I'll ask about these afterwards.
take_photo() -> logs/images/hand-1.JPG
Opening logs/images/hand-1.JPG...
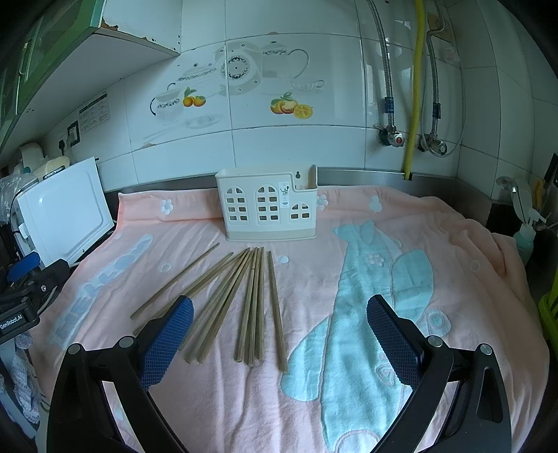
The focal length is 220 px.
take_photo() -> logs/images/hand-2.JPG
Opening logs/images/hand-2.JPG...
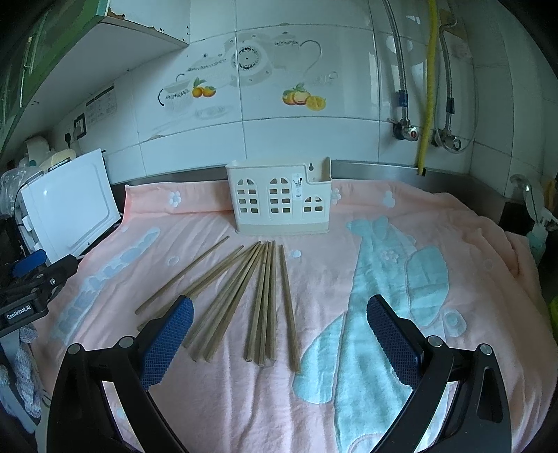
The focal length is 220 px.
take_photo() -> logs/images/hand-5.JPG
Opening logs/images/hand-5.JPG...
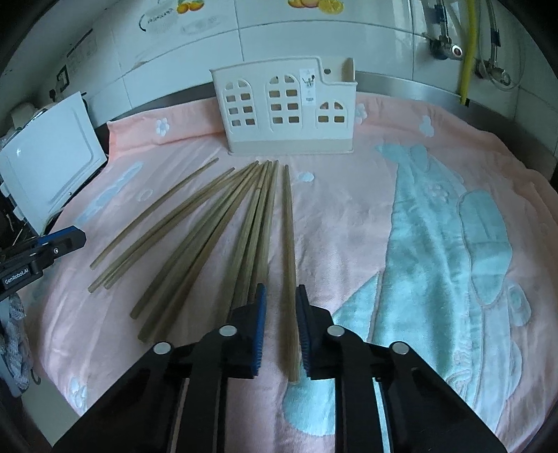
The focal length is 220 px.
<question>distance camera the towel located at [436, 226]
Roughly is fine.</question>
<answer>Approximately 0.17 m.</answer>
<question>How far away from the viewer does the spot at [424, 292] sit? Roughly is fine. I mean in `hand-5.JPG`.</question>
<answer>Approximately 0.13 m.</answer>
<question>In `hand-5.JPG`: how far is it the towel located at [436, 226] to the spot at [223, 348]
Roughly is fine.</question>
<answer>Approximately 0.21 m.</answer>
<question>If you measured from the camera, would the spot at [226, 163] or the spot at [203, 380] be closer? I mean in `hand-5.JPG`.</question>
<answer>The spot at [203, 380].</answer>
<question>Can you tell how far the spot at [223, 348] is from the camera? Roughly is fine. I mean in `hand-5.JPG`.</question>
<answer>Approximately 0.07 m.</answer>
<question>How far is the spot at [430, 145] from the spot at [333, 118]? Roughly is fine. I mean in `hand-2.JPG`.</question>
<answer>Approximately 0.27 m.</answer>
